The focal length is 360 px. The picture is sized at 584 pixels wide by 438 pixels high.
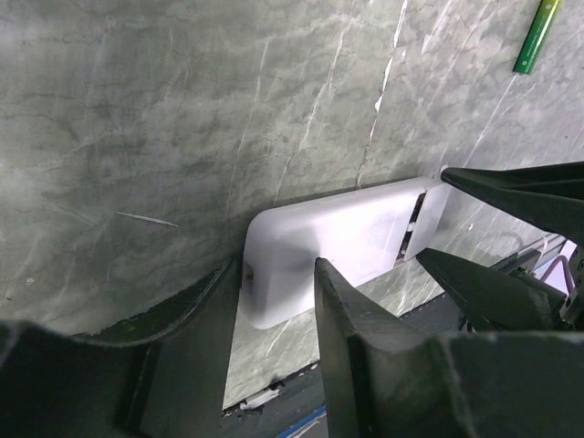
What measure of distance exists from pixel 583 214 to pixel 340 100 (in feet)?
0.349

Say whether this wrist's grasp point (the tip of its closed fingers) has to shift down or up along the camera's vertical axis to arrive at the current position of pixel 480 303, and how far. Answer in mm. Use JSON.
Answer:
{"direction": "down", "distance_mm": 27}

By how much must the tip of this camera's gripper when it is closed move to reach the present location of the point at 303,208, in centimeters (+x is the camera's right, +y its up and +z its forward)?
(1.1, 2.3, 0.0)

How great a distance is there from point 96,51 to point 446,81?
0.169 m

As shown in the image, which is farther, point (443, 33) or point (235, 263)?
point (443, 33)

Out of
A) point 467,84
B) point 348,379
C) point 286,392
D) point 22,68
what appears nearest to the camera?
point 348,379

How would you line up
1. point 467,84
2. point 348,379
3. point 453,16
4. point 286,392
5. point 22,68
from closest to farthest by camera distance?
point 348,379 < point 22,68 < point 453,16 < point 467,84 < point 286,392

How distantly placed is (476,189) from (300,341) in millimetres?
132

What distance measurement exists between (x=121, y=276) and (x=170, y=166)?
0.042m

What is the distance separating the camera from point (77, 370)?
0.140ft

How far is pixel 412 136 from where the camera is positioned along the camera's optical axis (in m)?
0.193

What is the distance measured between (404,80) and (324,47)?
0.182 feet

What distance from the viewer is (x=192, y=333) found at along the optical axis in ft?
0.262

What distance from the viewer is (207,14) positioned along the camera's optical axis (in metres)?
0.101

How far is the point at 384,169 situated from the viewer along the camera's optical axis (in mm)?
190

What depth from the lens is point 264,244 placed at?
0.449 ft

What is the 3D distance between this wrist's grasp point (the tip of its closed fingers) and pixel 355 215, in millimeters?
43

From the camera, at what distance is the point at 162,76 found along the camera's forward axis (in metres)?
0.101

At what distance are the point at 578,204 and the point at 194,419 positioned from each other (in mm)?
158

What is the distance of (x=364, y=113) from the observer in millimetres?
161

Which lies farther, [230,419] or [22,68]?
[230,419]

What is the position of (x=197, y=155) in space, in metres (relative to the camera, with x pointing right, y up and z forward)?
(-0.031, 0.022, 0.119)

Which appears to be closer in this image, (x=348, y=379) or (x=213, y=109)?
(x=348, y=379)

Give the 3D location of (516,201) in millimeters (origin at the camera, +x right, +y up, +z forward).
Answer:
(106, 9, 166)

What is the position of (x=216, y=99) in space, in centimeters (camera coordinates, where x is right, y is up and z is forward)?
(-2.4, 3.9, 11.4)

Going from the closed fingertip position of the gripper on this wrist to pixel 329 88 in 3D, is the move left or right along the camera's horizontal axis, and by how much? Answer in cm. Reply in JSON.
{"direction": "right", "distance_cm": 2.1}

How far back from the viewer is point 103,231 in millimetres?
111
